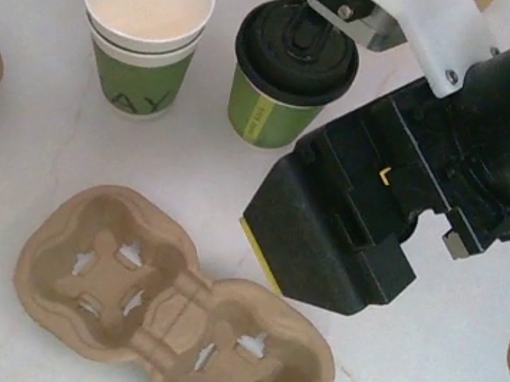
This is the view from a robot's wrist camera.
Prompt: If the open paper cup at <147, 28> and the takeout coffee at <289, 78> swapped places, which way would the takeout coffee at <289, 78> have to move across the image, right or left?
Response: left

Prompt: To centre the open paper cup at <147, 28> in the photo, should the camera be panned right or left?
Response: left

